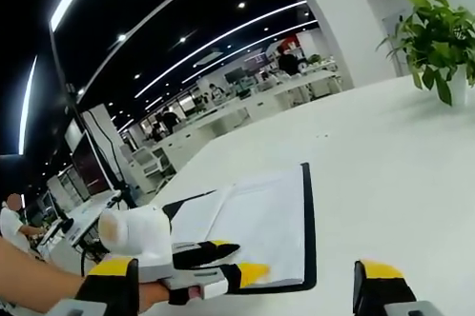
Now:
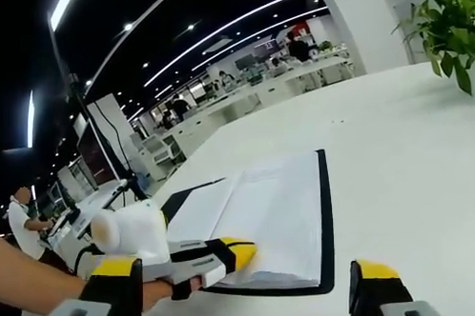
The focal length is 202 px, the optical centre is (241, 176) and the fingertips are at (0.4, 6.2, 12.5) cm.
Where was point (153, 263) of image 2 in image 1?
[154, 264]
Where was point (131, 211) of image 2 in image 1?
[138, 213]
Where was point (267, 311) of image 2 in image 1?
[259, 308]
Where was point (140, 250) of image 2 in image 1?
[145, 251]
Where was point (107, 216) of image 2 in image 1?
[116, 215]
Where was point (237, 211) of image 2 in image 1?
[228, 221]
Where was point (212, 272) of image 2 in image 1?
[213, 284]
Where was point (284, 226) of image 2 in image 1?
[272, 232]
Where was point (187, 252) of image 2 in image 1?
[185, 255]
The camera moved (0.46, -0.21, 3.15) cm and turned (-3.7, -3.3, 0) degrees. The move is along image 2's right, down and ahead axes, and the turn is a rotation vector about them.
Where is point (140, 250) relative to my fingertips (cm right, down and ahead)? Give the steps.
Match in image 1: (145, 251)
Lens distortion: noticeable, but triangulation still works here
Without the rotation = (145, 251) rotated by (3.7, 3.3, 0) degrees = (161, 235)
Disparity in x = 161 - 140 = 21 px
Pixels from centre = 161 - 241 = -80 px
Depth = (focal length × move right - pixels from centre × move ahead) / disparity = (202 × 0.46 - (-80) × 3.15) / 21 = (92.92 - (-252)) / 21 = 344.92 / 21 = 16.4 cm
Right of the camera ≈ -9.5 cm
Down from the camera ≈ 7.0 cm
From the fingertips = (right, down, depth) - fingertips = (-9.5, 7.0, 16.4) - (0.4, 6.2, 12.5) = (-9.9, 0.8, 3.9) cm
Would closing now pinch that exact spot? no
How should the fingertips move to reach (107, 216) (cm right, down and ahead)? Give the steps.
Match in image 1: (116, 215)
Lens distortion: too large to triangulate
Estimated depth ≈ 13.9 cm
Right of the camera ≈ -11.2 cm
Down from the camera ≈ 3.3 cm
From the fingertips = (right, down, depth) - fingertips = (-11.2, 3.3, 13.9) - (0.4, 6.2, 12.5) = (-11.6, -2.9, 1.4) cm
Would closing now pinch that exact spot? no
